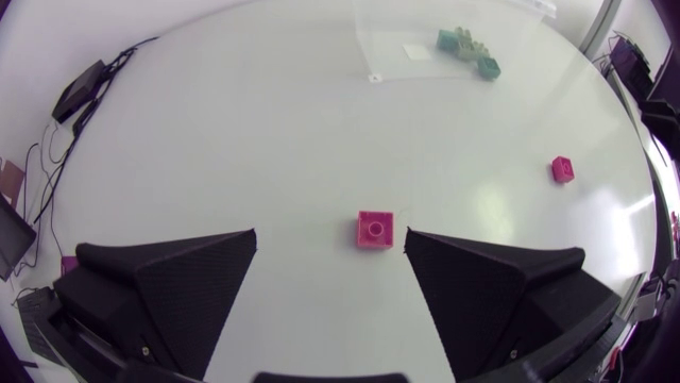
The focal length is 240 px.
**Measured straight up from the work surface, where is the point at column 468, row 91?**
Approx. 0.0 inches.

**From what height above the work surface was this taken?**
Approx. 9.1 inches.

